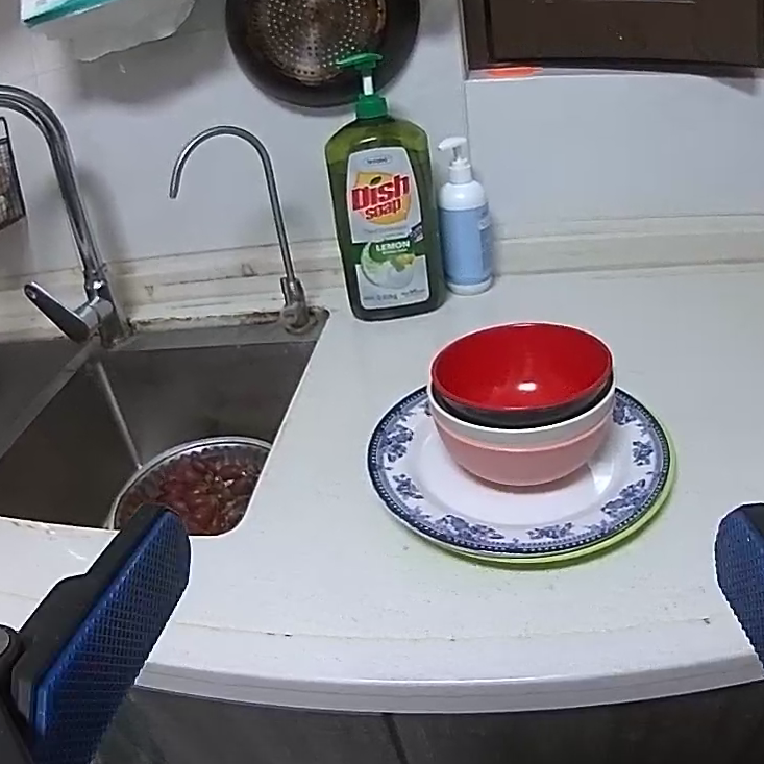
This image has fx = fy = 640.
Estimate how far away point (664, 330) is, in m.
0.65
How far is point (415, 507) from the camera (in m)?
0.41
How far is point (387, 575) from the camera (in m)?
0.40
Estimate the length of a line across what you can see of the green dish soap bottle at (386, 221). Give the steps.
True size: about 29.5 cm
Edge pixels: (363, 53), (400, 315)
Apparent size = sqrt((400 - 363)^2 + (315 - 53)^2) = 265 px
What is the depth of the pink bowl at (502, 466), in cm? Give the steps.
True size: about 9.8 cm
Edge pixels: (448, 451), (595, 452)
Apparent size = sqrt((595 - 448)^2 + (452 - 451)^2) = 147 px
Depth = focal length * true size / apparent size = 640 * 9.8 / 147 = 42.7 cm
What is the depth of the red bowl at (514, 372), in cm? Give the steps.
True size: about 12.4 cm
Edge pixels: (430, 374), (611, 374)
Apparent size = 611 - 430 = 181 px
Depth = focal length * true size / apparent size = 640 * 12.4 / 181 = 43.8 cm
